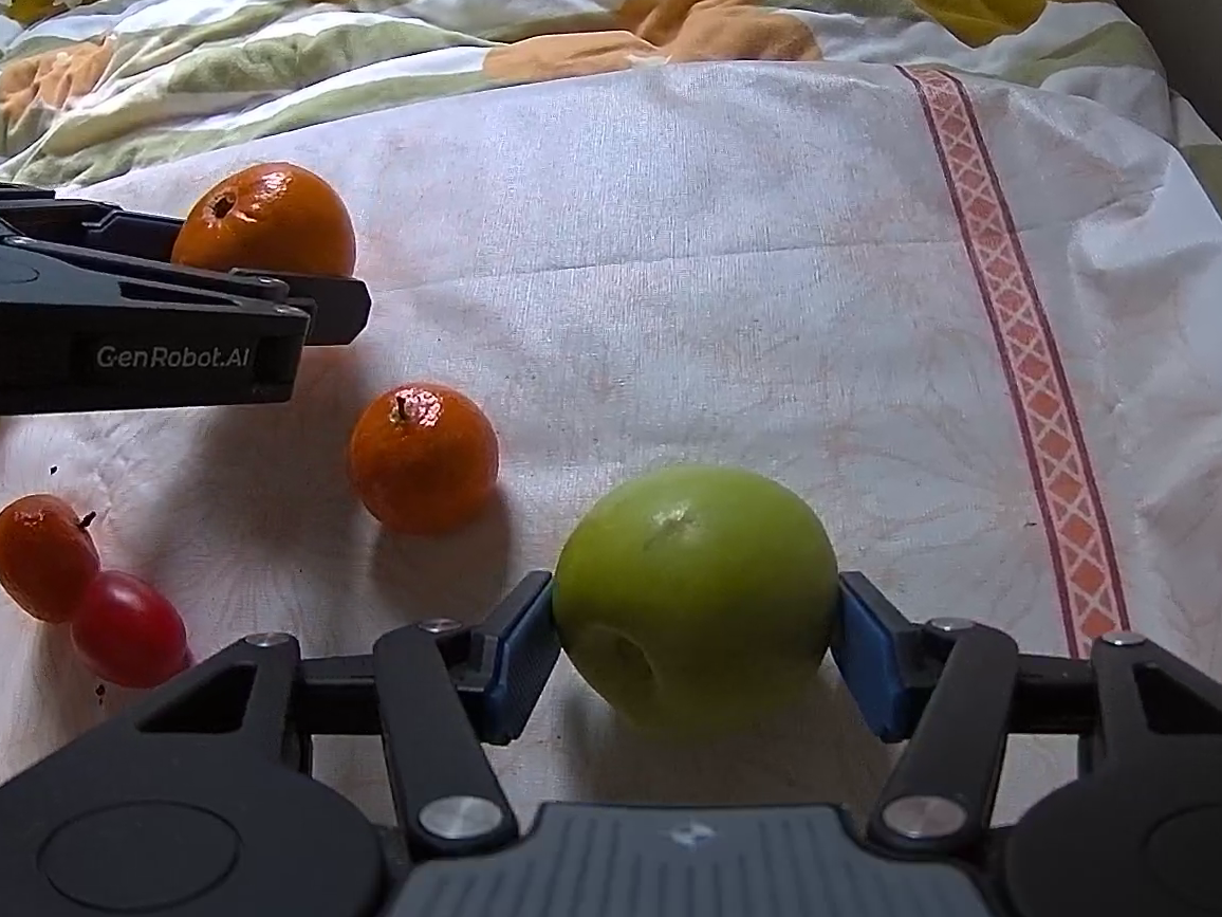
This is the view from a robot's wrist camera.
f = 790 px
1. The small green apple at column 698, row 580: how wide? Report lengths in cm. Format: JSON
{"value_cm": 4.6}
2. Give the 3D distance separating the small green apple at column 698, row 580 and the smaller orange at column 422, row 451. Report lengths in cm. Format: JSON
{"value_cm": 8.8}
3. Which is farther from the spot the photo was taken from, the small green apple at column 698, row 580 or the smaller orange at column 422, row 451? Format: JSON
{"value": "smaller orange"}
